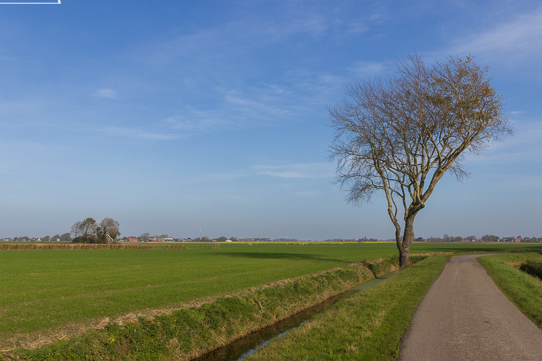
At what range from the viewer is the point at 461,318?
13.3m

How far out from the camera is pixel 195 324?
14.7m

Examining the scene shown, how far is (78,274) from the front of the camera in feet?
112

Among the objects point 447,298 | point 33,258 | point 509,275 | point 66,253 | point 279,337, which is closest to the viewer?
point 279,337

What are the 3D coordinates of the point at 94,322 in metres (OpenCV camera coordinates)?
(-6.33, 5.08, 14.38)

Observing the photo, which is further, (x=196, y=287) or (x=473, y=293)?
(x=196, y=287)

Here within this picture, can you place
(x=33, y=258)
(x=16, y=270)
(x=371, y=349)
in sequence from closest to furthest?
(x=371, y=349) → (x=16, y=270) → (x=33, y=258)

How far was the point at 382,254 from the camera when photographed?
70336 millimetres

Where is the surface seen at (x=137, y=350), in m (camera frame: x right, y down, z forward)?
(-4.04, 5.19, 12.19)

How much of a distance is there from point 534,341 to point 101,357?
11.8m

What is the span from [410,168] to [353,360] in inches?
1219

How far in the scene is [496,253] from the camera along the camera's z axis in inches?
2945

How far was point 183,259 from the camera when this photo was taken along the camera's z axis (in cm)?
5724

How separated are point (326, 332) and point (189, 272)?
2578 cm

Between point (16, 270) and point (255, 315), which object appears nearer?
point (255, 315)

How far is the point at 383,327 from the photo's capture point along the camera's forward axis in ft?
42.2

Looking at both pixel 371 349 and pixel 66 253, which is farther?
pixel 66 253

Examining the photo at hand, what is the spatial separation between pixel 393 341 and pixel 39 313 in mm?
14299

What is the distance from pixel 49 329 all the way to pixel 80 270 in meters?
26.7

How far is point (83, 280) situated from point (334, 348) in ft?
80.6

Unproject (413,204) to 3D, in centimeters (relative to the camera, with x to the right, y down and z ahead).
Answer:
(1404, 234, 3781)

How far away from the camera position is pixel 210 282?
27.8 metres

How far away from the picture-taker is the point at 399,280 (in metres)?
25.4
